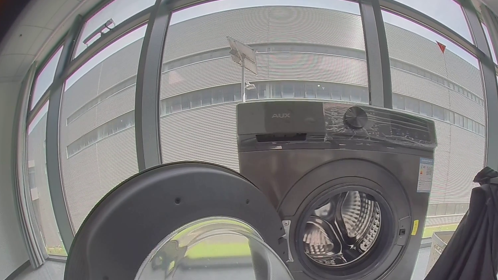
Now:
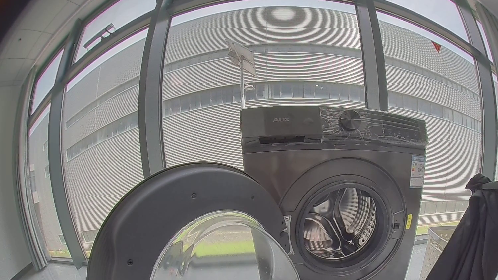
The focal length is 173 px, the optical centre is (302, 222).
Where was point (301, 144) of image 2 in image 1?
[302, 143]
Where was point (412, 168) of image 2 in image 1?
[420, 171]
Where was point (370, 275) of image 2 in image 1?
out of view
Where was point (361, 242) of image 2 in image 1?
[363, 246]
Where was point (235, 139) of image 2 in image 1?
[234, 138]
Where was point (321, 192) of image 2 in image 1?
[323, 195]
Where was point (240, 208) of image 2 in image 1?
[233, 214]
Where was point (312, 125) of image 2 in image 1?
[314, 124]
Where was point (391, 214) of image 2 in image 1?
[397, 219]
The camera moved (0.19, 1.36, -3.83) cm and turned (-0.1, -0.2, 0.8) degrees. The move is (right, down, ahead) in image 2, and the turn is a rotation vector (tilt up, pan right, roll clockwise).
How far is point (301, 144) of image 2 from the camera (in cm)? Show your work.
Match in image 1: (302, 143)
Lens distortion: small
With the camera's turn undone = (302, 143) rotated by (0.1, 0.2, -0.8) degrees = (301, 143)
Parallax in y = 143 - 144 = -1 px, too small to triangulate
Depth by eye ≈ 43.3 cm
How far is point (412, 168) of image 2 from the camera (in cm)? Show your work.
Match in image 1: (420, 171)
Lens distortion: too large to triangulate
Depth by eye ≈ 49.4 cm
